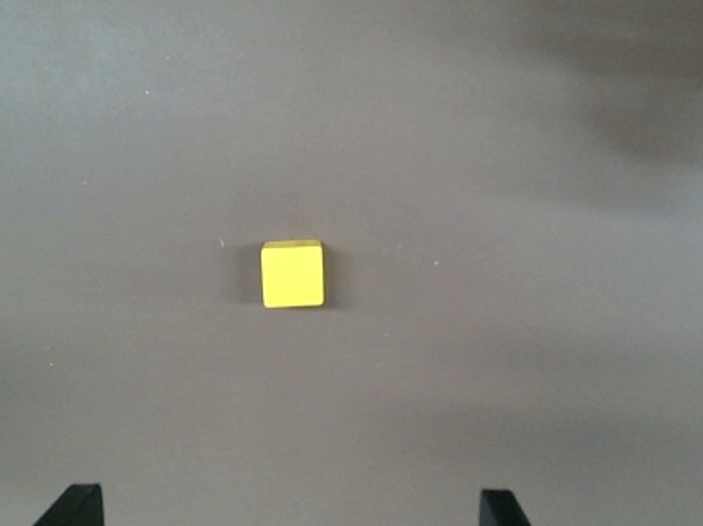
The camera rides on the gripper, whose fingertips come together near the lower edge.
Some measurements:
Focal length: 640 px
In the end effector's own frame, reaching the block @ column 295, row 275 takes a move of 2.2 centimeters left, 1.5 centimeters up and 36.5 centimeters forward.
